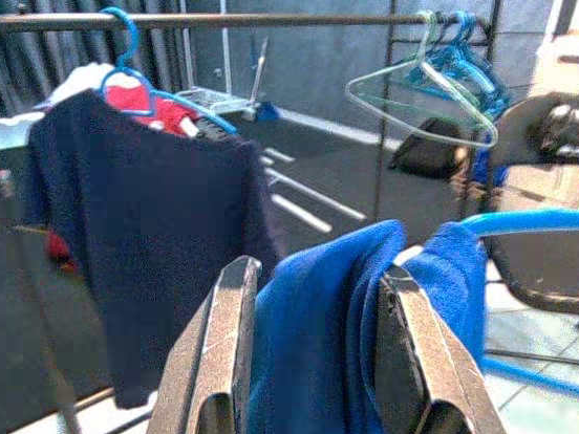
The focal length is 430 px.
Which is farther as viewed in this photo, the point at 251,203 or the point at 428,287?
the point at 251,203

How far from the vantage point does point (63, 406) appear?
0.64 meters

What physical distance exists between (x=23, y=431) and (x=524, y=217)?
3.897ft

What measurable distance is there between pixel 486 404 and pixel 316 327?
1.70 inches

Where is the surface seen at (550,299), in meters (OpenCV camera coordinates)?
(0.529, 0.167, 0.873)

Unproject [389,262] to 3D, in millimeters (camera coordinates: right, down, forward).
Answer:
(23, 10, 97)

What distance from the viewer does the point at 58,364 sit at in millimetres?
571

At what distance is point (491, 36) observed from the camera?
3.011ft

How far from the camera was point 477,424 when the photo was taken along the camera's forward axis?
0.06 m

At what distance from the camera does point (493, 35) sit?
92.4cm

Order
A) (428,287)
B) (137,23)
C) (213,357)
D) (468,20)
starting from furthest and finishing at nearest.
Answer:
(468,20)
(137,23)
(428,287)
(213,357)

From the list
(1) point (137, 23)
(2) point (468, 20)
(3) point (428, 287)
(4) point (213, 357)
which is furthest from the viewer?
(2) point (468, 20)

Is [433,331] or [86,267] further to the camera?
[86,267]

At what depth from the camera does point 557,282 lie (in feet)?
3.05

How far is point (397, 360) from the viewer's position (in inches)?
3.16

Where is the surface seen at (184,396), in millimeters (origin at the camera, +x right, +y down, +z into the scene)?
(-17, 29, 68)

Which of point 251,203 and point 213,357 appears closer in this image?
point 213,357

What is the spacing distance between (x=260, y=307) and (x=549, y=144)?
1.19 meters

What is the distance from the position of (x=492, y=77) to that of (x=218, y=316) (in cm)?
92.4

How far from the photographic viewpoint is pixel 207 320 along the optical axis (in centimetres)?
8.1

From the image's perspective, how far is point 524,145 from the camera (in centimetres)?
108.9

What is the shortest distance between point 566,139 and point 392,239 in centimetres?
117.3

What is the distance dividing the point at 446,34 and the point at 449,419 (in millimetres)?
958
